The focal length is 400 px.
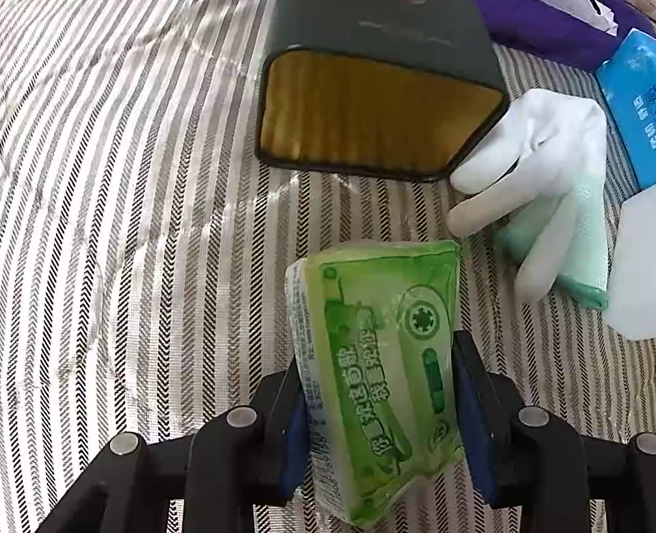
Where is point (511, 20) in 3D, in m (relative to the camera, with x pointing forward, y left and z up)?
(0.190, -0.107, 0.150)

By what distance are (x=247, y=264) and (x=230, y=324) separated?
2.2 centimetres

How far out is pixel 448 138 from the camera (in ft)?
0.442

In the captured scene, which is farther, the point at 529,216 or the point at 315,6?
the point at 529,216

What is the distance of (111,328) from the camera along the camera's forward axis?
12.4cm

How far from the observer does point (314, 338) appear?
0.293 ft

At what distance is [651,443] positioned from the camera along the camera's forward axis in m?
0.056

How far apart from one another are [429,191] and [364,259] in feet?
0.273

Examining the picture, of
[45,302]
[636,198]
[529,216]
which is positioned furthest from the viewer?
[636,198]

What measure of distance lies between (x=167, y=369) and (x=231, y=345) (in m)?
0.024

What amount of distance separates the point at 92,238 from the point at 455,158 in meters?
0.144

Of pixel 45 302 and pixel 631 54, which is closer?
pixel 45 302

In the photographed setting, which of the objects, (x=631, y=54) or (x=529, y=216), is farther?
(x=631, y=54)

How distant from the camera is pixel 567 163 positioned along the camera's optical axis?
0.144 metres

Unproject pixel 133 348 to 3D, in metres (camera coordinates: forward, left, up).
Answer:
(0.124, 0.067, -0.028)

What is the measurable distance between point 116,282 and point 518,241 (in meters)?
0.156

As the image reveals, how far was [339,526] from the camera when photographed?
0.390 ft

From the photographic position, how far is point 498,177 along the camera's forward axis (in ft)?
0.506

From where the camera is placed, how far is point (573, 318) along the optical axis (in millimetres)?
161

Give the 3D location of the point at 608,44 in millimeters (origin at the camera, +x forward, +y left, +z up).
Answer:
(197, -193, 156)

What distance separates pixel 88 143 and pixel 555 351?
0.221 metres

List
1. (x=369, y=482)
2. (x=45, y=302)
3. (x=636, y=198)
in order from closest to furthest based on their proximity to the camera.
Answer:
1. (x=369, y=482)
2. (x=45, y=302)
3. (x=636, y=198)

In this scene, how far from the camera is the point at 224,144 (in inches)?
6.00
